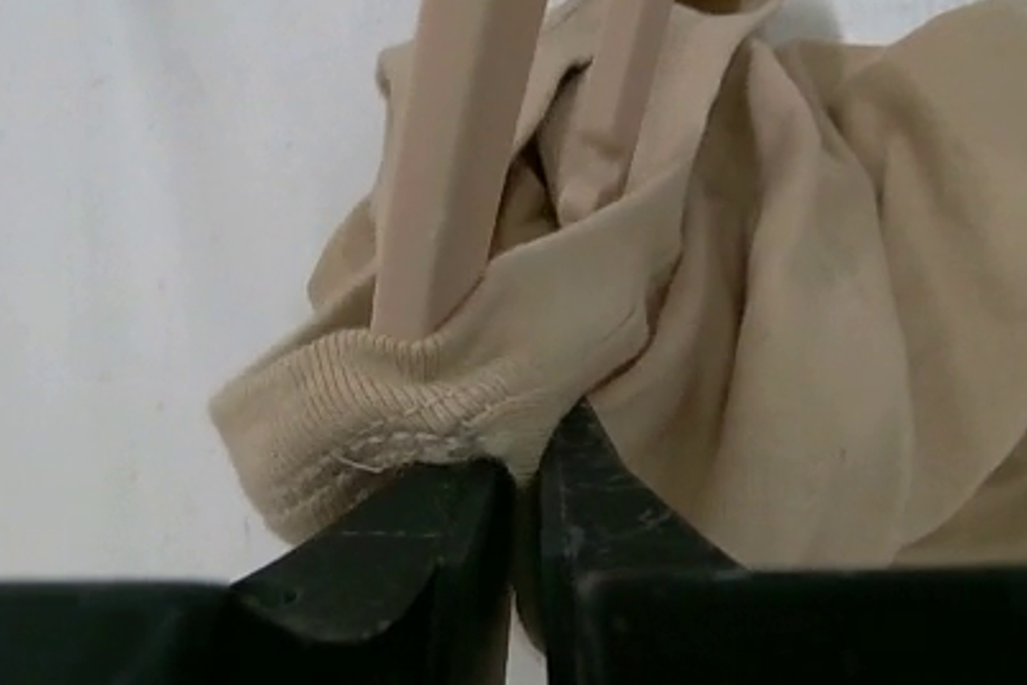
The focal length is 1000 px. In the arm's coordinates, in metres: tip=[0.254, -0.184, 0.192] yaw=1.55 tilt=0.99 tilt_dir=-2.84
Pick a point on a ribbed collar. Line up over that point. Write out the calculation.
Ribbed collar: pixel (366, 425)
Spot straight below the gripper: (524, 406)
Error right in the picture ≈ 0.002 m
Error up in the picture ≈ 0.001 m
Picture right, in the arm's axes = (cos(yaw), sin(yaw)) = (cos(1.55), sin(1.55)) = (0.021, 1.000)
Picture up, in the arm's axes = (-sin(yaw), cos(yaw)) = (-1.000, 0.021)
Move = error right × picture right + error up × picture up = 0.002 × (0.021, 1.000) + 0.001 × (-1.000, 0.021) = (-0.001, 0.002) m
New position = tip + move = (0.254, -0.184) + (-0.001, 0.002) = (0.253, -0.182) m
Length of the move = √((-0.001)² + 0.002²) = 0.002 m
Lined up already (within 0.02 m)? 0.002 < 0.02, so yes
